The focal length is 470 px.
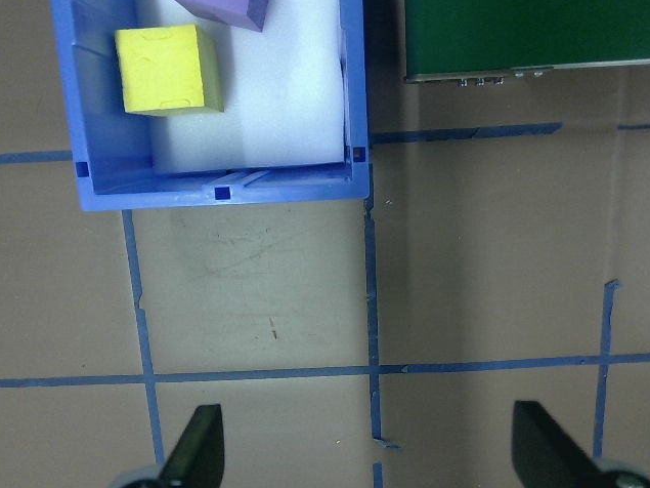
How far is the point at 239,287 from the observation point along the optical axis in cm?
48.6

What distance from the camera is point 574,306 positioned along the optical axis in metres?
0.477

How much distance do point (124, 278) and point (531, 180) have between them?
41.6 cm

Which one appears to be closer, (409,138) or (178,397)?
(409,138)

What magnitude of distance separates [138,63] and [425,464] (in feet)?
1.604

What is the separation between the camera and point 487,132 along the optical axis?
0.441 meters

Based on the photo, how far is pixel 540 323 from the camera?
48.3cm

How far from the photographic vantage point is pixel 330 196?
0.326 m

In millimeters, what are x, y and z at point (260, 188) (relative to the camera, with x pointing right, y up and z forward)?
(-45, 39, 328)

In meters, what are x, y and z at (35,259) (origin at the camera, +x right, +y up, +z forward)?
(-0.297, -0.016, 0.487)

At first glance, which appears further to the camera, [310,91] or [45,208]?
[45,208]

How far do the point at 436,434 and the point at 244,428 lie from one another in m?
0.211

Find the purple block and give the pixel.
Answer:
(222, 10)

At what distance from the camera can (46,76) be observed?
44.5 cm

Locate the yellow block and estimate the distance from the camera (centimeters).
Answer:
(168, 69), 36.5 centimeters

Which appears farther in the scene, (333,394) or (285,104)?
(333,394)

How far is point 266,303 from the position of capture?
48.9 cm

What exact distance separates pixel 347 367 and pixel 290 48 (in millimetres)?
318

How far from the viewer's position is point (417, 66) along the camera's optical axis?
0.373 metres
